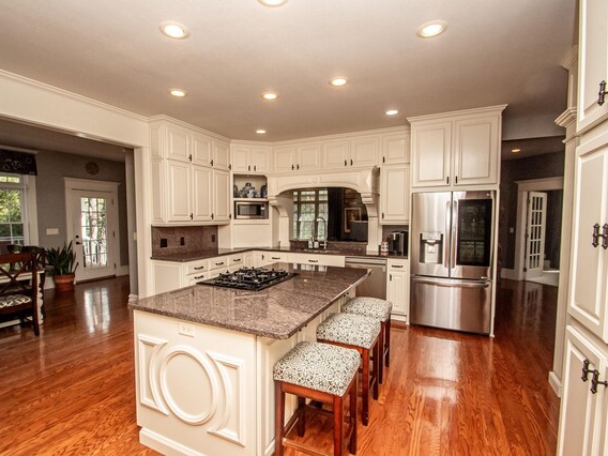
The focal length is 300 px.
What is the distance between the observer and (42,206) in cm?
568

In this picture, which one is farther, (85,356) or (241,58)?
(85,356)

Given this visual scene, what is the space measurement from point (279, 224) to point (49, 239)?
14.8 feet

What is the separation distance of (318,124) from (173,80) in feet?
6.09

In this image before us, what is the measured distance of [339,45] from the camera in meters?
2.14

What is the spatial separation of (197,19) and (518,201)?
6.95m

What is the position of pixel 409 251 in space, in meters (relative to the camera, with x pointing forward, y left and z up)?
(3.78, -1.32, -0.29)

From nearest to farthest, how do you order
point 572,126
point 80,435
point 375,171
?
point 80,435 < point 572,126 < point 375,171

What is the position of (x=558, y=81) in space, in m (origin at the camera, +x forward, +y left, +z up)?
(2.72, -2.29, 1.32)

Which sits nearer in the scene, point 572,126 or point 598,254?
point 598,254

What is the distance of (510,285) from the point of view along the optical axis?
20.2 feet

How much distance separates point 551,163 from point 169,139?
6776 millimetres

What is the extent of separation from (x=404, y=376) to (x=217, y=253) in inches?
115

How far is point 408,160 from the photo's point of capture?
13.2ft

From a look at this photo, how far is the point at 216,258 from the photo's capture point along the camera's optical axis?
13.7 ft

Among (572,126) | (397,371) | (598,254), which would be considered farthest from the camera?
(397,371)

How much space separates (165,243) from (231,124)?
1853 millimetres

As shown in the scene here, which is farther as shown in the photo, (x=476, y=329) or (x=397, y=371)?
(x=476, y=329)

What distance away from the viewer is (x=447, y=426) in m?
2.00

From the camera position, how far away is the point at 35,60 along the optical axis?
91.8 inches

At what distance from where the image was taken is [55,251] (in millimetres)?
5706

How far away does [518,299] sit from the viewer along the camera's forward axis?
516 cm

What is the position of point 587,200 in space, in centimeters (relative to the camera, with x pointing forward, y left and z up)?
(119, -112, 11)
